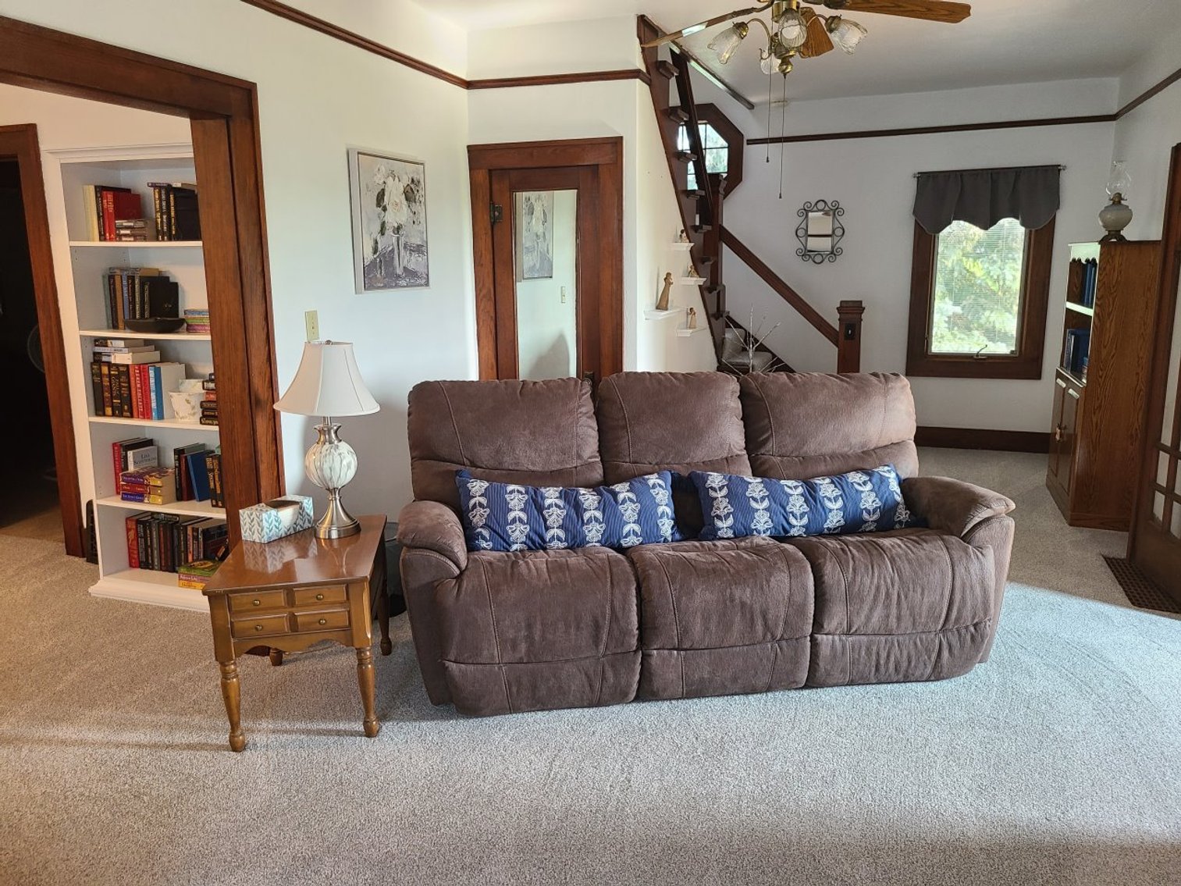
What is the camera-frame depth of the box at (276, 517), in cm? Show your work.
Edge pixels: (240, 529), (313, 509)
Real span across the view ≈ 27.8 cm
Span in the image = √((313 - 240)² + (529 - 509)²) = 76 px
Focal length ≈ 890 px
Depth = focal length · real span / span in the image = 890 · 27.8 / 76 = 325.6 cm
